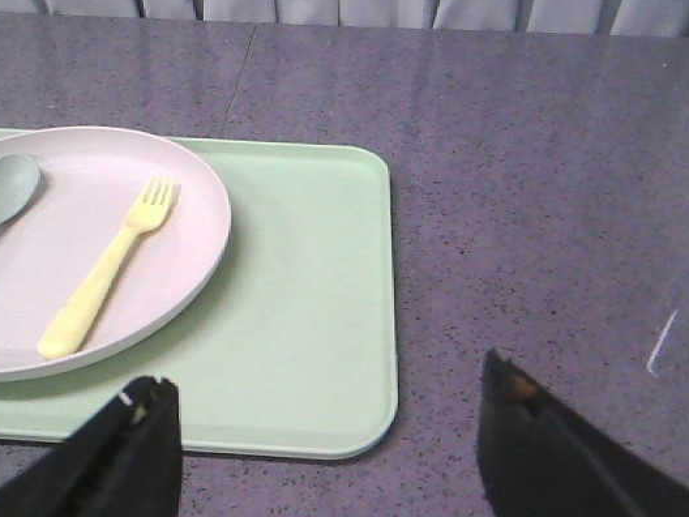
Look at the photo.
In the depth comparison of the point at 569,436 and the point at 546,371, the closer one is the point at 569,436.
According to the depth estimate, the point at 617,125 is 56.0 cm from the camera.
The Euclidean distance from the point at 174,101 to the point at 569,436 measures 54.1 cm.
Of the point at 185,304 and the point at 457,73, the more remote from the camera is the point at 457,73.
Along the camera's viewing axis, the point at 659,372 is 36.8 cm out.
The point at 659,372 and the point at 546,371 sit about 6.2 cm from each other.
